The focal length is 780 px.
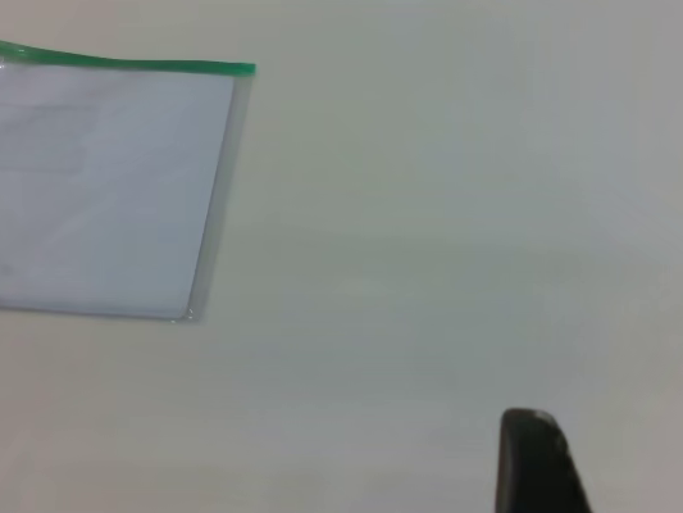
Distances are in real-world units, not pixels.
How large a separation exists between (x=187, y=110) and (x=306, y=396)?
0.783 feet

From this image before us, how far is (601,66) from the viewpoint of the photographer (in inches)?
22.97

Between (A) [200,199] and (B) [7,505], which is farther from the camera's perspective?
(A) [200,199]

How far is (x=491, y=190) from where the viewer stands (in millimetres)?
527

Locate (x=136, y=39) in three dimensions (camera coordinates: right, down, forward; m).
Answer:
(-0.158, -0.168, 0.609)

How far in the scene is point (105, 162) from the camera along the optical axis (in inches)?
21.54

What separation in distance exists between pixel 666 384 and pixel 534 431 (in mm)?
376

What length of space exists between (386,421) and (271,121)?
238 millimetres

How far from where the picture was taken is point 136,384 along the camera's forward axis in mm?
462

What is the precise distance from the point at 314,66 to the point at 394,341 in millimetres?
236

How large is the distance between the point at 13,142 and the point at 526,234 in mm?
361

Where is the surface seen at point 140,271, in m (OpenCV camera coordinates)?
(-0.128, 0.009, 0.501)

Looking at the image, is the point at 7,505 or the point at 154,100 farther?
the point at 154,100

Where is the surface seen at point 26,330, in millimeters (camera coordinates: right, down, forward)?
(-192, 45, 483)

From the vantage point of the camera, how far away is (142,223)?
0.52 m

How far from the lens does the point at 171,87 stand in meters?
0.58

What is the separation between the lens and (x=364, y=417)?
447mm

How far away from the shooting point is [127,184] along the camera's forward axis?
0.54 m

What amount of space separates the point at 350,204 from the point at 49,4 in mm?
311

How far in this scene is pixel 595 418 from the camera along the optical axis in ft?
1.45

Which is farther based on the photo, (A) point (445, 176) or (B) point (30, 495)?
(A) point (445, 176)
